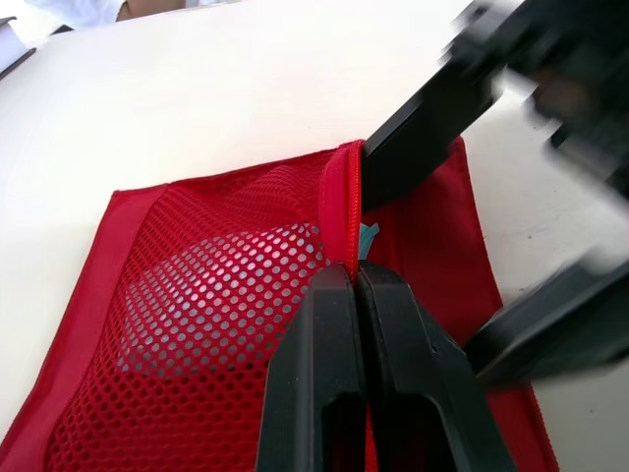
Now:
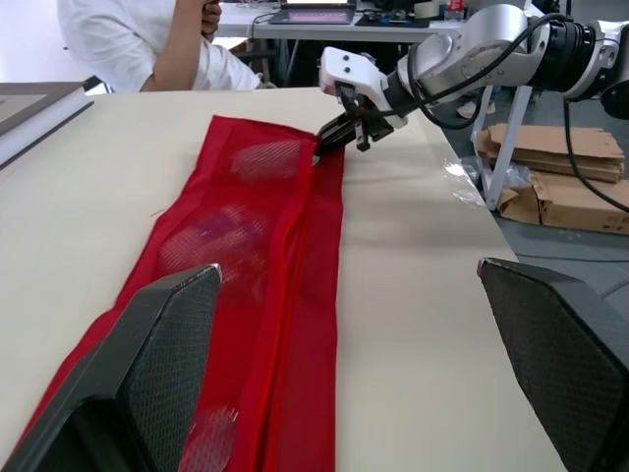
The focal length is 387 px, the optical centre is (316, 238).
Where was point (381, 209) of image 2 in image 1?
out of view
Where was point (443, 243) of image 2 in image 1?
out of view
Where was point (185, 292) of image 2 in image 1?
on the gripper
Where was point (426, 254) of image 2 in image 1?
out of view
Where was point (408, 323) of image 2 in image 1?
out of view
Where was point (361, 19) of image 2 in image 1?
out of view
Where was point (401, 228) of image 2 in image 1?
out of view
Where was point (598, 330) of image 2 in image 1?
on the gripper
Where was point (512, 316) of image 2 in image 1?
on the gripper
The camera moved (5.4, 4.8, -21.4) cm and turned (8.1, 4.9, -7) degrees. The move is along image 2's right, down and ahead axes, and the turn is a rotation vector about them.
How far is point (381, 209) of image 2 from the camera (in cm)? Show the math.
Same point in image 1: out of view, so can't triangulate
Estimated depth ≈ 38.7 cm
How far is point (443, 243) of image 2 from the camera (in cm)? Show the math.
Same point in image 1: out of view, so can't triangulate
Estimated depth ≈ 34.7 cm
